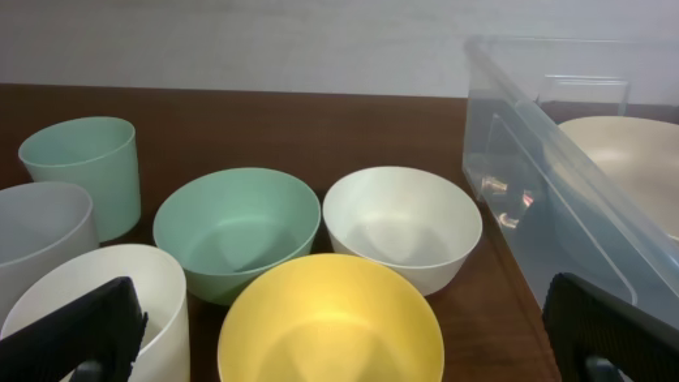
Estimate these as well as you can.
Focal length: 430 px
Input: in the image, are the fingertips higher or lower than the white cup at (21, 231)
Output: Lower.
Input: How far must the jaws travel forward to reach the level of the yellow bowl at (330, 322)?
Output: Around 0.132 meters.
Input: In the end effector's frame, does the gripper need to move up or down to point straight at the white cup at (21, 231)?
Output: Down.
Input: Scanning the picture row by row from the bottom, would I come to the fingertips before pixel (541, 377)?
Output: No.
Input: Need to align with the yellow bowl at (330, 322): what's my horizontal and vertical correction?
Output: 0.011 meters to the left, 0.157 meters down.
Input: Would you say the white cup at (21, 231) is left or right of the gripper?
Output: Left.
